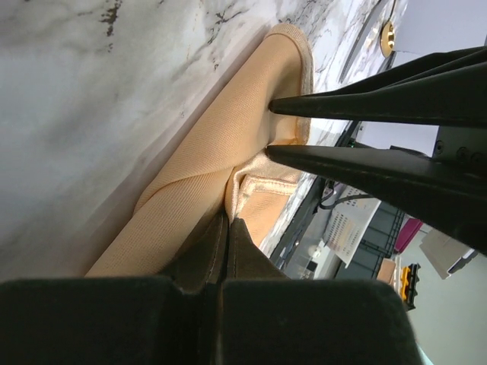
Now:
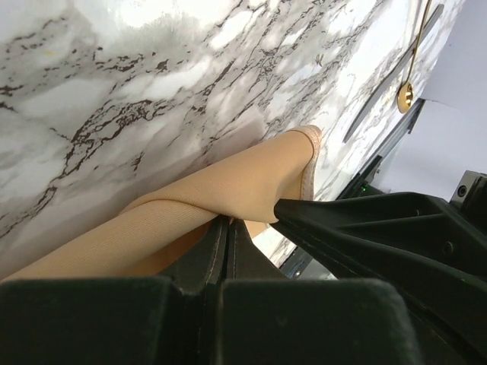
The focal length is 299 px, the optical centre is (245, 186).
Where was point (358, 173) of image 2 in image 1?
[344, 130]
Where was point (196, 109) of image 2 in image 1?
out of view
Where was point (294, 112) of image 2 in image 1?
[304, 15]
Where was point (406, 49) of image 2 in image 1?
out of view
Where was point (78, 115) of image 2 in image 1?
out of view
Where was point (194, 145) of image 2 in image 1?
[197, 19]
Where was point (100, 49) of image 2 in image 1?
out of view
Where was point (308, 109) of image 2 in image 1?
[316, 19]
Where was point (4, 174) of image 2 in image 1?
out of view
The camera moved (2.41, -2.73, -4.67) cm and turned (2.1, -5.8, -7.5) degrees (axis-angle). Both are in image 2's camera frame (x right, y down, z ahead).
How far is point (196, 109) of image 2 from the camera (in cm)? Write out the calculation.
Match in image 1: out of view, so can't triangulate
Estimated depth ~ 12.3 cm
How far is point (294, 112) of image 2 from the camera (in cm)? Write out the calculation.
Match in image 1: (304, 15)
Lens distortion: small
Without the rotation = (304, 15) rotated by (-2.1, 5.8, 7.5) degrees = (356, 36)
Disparity in y = 36 - 112 = -76 px
Pixels from centre = 36 - 186 = -150 px
Depth = (focal length * move down - pixels from centre * move ahead) / disparity = (299 * (-2.73) - (-150) * (-4.67)) / (-76) = (-816.27 - 700.5) / (-76) = -1516.77 / (-76) = 20.0 cm
